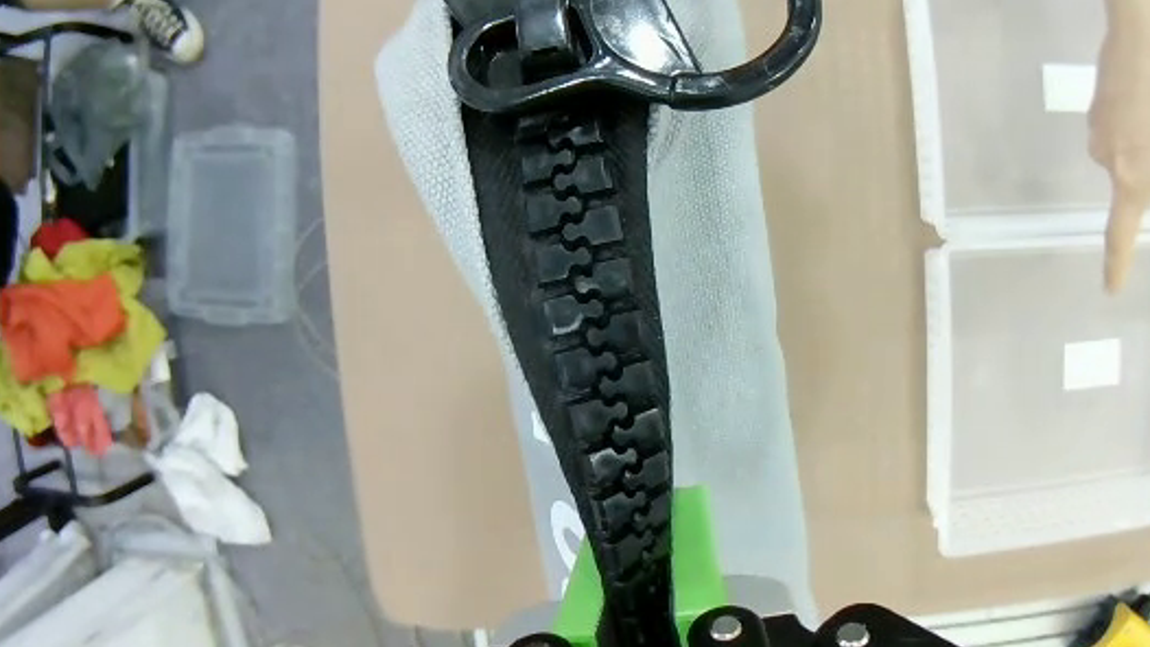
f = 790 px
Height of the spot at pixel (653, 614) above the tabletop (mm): 435
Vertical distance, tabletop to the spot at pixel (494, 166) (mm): 440
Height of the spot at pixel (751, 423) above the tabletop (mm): 380
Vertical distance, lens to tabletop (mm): 552
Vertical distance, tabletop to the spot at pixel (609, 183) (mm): 440
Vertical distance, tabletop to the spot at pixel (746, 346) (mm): 385
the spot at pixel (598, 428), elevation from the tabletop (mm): 442
